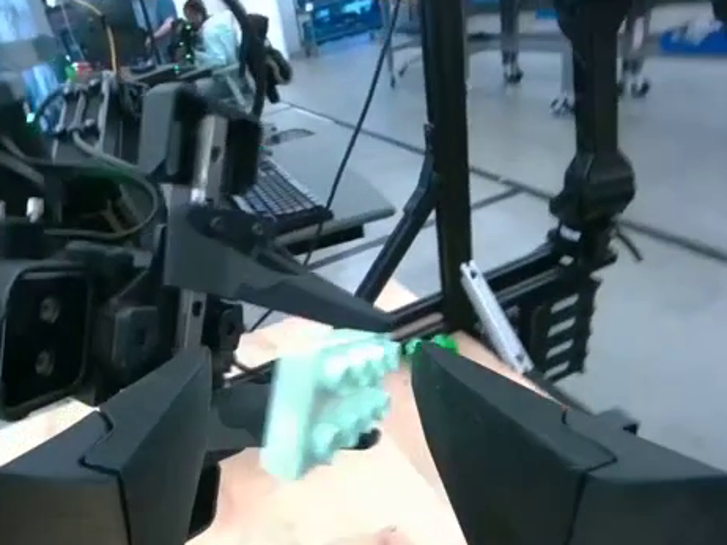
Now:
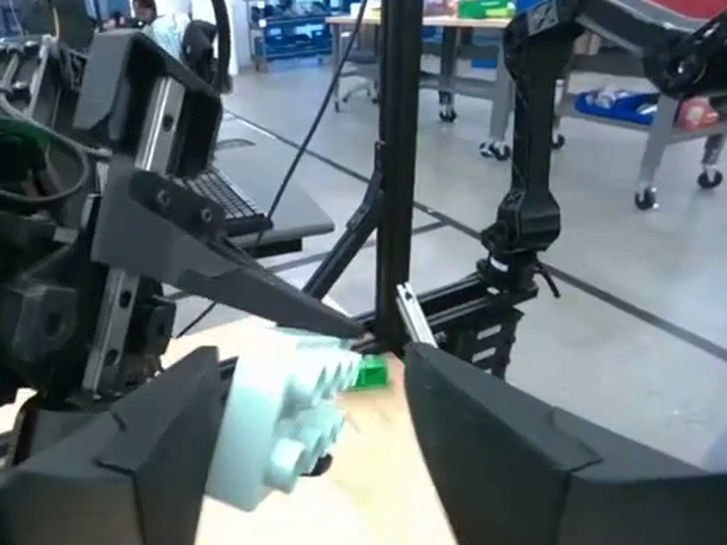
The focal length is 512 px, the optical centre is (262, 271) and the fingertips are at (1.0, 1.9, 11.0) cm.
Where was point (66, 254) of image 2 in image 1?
[145, 277]
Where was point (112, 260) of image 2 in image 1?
[180, 283]
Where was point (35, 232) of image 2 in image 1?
[118, 263]
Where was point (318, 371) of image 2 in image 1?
[342, 369]
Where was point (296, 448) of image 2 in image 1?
[331, 430]
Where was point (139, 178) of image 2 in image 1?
[195, 211]
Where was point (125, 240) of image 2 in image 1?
[189, 265]
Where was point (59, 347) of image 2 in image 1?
[147, 353]
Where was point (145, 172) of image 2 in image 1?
[199, 205]
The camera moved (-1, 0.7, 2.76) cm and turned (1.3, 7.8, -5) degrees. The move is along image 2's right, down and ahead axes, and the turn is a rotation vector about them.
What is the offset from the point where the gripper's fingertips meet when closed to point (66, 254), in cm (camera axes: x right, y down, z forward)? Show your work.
Same point in image 1: (145, 277)
Lens distortion: small
Corrected for the turn = (145, 277) rotated by (-1.3, -7.8, 5) degrees = (68, 275)
Parallax in y = 275 - 254 = 21 px
Pixels from centre = 275 - 271 = 4 px
Depth = (focal length * move down - pixels from centre * move ahead) / parallax = (512 * 0.7 - 4 * 2.76) / 21 = (358.4 - 11.04) / 21 = 347.36 / 21 = 16.5 cm
Right of the camera = (x - centre x) * depth / focal length = (66 - 262) * 16.5 / 512 = -6.3 cm
Down from the camera = (y - centre y) * depth / focal length = (254 - 271) * 16.5 / 512 = -0.5 cm
From the fingertips = (right, down, depth) - fingertips = (-6.3, -0.5, 16.5) - (1.0, 1.9, 11.0) = (-7.3, -2.4, 5.5) cm
If I closed now, would that point be between the fingertips? no
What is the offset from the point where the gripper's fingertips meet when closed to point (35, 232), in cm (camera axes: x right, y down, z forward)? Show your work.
Same point in image 1: (118, 263)
Lens distortion: small
Corrected for the turn = (118, 263) rotated by (-1.3, -7.8, 5) degrees = (40, 258)
Parallax in y = 258 - 232 = 26 px
Pixels from centre = 258 - 271 = -13 px
Depth = (focal length * move down - pixels from centre * move ahead) / parallax = (512 * 0.7 - (-13) * 2.76) / 26 = (358.4 - (-35.88)) / 26 = 394.28 / 26 = 15.2 cm
Right of the camera = (x - centre x) * depth / focal length = (35 - 262) * 15.2 / 512 = -6.7 cm
Down from the camera = (y - centre y) * depth / focal length = (232 - 271) * 15.2 / 512 = -1.2 cm
From the fingertips = (right, down, depth) - fingertips = (-6.7, -1.2, 15.2) - (1.0, 1.9, 11.0) = (-7.7, -3.1, 4.2) cm
If I closed now, would that point be between the fingertips? no
